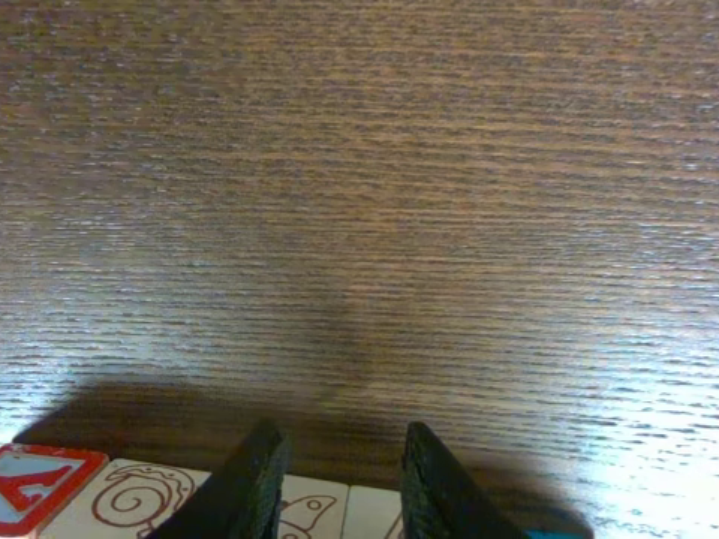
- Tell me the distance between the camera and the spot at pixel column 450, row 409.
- 11.3 centimeters
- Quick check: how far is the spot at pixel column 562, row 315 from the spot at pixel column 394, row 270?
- 3.7 centimeters
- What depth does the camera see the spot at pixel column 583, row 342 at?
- 10.7 centimeters
